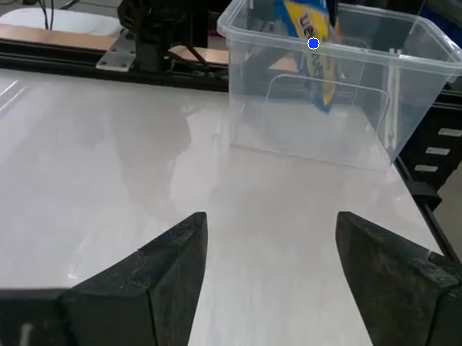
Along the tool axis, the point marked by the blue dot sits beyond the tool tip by 225 mm.
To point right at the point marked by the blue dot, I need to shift 54 mm right and 73 mm up.
